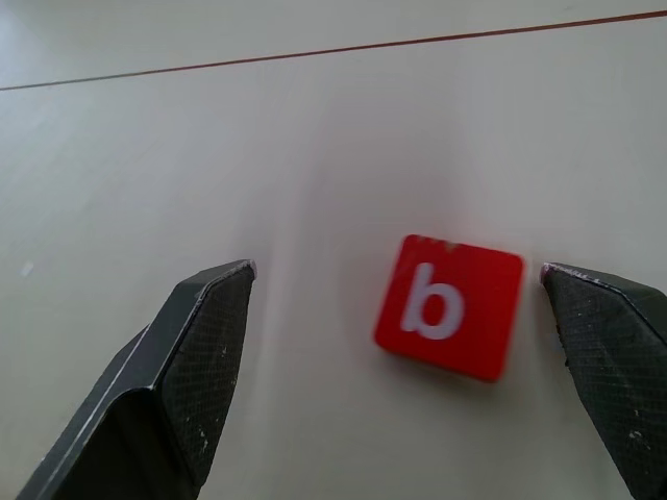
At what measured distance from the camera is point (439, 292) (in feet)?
0.32

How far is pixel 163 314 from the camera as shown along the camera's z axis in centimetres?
6.9

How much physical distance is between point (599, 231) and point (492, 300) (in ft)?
0.12

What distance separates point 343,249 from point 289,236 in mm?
19

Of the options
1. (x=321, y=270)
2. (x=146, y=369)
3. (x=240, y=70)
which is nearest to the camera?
(x=146, y=369)

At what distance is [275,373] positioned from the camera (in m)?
0.11

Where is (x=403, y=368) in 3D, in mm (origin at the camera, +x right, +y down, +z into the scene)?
(19, 30, 102)

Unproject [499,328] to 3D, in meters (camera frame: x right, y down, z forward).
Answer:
(0.038, 0.018, 0.091)

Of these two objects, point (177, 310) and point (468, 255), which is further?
point (468, 255)

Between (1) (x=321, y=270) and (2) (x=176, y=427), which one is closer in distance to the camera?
(2) (x=176, y=427)

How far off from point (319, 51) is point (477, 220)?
9.7 cm

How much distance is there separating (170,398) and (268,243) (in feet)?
0.24

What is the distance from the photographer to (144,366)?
0.06 meters

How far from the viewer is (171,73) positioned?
19.2 cm

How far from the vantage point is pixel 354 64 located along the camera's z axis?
154mm

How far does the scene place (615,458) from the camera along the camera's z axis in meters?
0.07

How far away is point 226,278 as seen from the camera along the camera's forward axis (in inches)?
3.35

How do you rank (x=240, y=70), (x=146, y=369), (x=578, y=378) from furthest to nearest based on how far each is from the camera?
(x=240, y=70), (x=578, y=378), (x=146, y=369)

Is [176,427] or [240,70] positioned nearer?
[176,427]

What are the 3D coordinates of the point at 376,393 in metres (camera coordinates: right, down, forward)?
(0.012, 0.035, 0.100)

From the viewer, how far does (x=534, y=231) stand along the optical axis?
10.8 cm

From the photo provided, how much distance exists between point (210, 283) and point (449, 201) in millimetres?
73

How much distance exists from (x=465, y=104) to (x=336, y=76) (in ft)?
0.17
